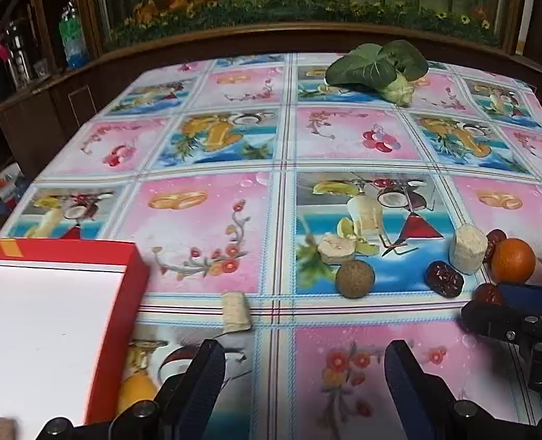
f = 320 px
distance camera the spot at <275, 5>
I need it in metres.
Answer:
1.102 metres
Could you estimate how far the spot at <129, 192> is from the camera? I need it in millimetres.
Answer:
288 millimetres
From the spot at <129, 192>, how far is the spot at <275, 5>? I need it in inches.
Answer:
46.6 inches
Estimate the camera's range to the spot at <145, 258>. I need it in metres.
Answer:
0.224 metres
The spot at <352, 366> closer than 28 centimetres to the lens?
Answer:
yes
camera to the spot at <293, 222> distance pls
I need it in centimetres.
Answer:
23.8 centimetres
